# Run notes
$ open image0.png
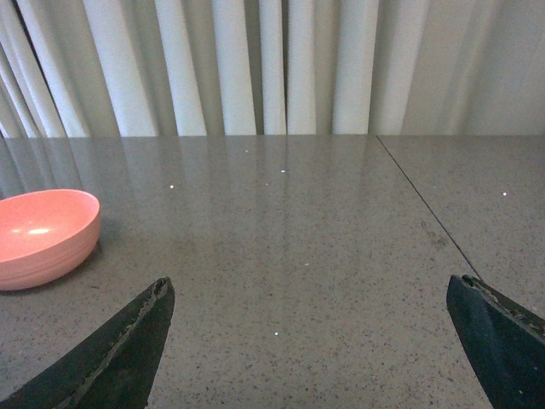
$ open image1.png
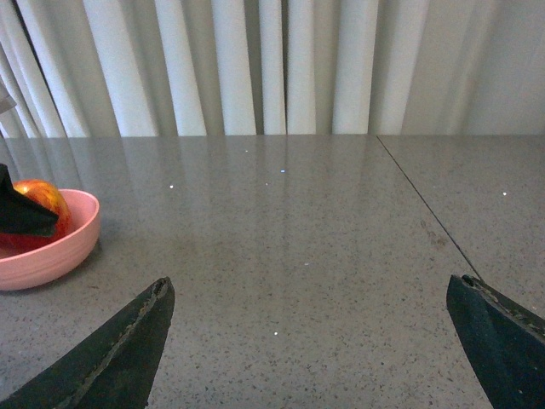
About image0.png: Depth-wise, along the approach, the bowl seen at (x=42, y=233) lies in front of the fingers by 24.1 centimetres.
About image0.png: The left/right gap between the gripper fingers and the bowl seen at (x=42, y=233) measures 27.2 centimetres to the left.
